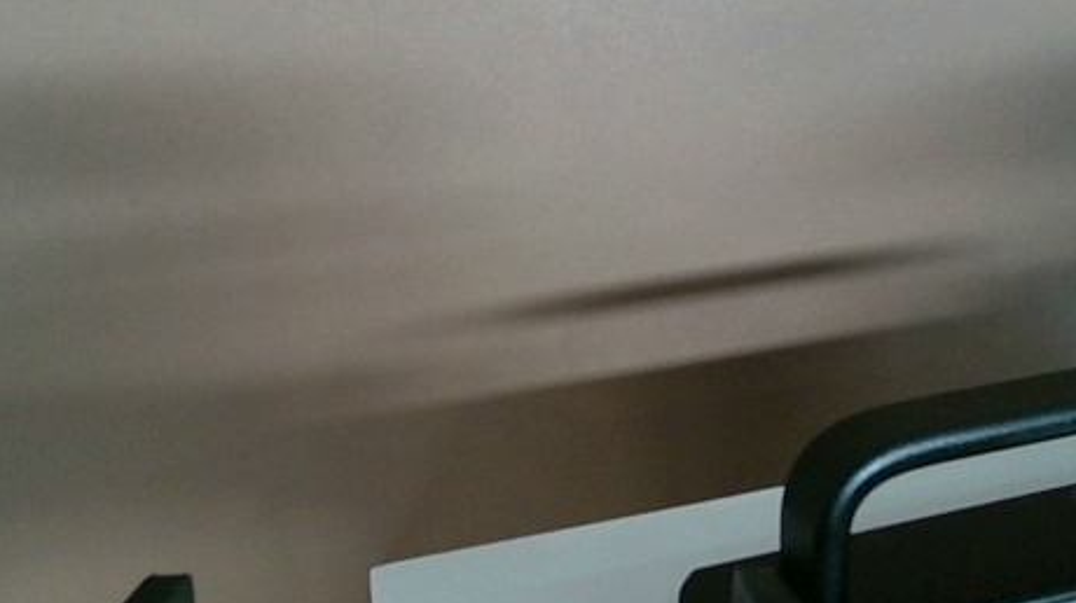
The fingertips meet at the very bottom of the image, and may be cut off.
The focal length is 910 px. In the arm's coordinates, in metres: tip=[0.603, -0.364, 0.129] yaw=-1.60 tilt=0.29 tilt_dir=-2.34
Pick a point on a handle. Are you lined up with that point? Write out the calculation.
Handle: at (861, 452)
Spot straight below the gripper: (400, 327)
Error right in the picture ≈ 0.070 m
Error up in the picture ≈ 0.024 m, after correcting for the viewing angle (in raw pixels, the point is below the landing spot)
Picture right, in the arm's axes = (cos(yaw), sin(yaw)) = (cos(-1.60), sin(-1.60)) = (-0.029, -1.000)
Picture up, in the arm's axes = (-sin(yaw), cos(yaw)) = (1.000, -0.029)
Move = error right × picture right + error up × picture up = 0.070 × (-0.029, -1.000) + 0.024 × (1.000, -0.029) = (0.022, -0.071) m
Goal = tip + move = (0.603, -0.364) + (0.022, -0.071) = (0.625, -0.435) m
Length of the move = √(0.022² + (-0.071)²) = 0.074 m
Lined up (within 0.02 m)? 0.074 ≥ 0.02, so no
